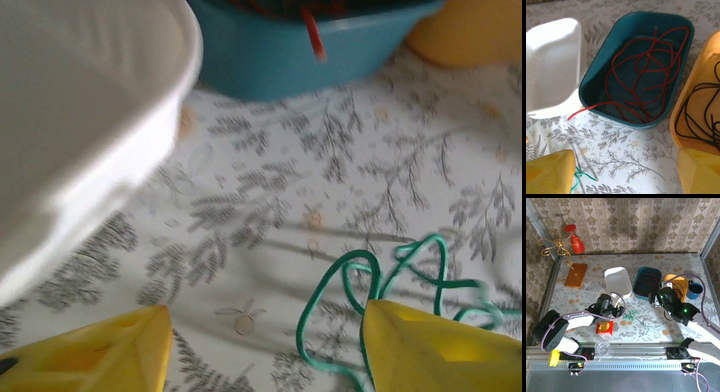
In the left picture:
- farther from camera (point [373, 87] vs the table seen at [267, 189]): Point [373, 87]
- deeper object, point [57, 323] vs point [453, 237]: Point [453, 237]
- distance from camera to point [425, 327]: 7.2cm
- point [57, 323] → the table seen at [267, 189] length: 11.2cm
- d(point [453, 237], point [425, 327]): 13.8cm
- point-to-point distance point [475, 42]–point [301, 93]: 13.6cm
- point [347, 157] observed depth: 19.9cm
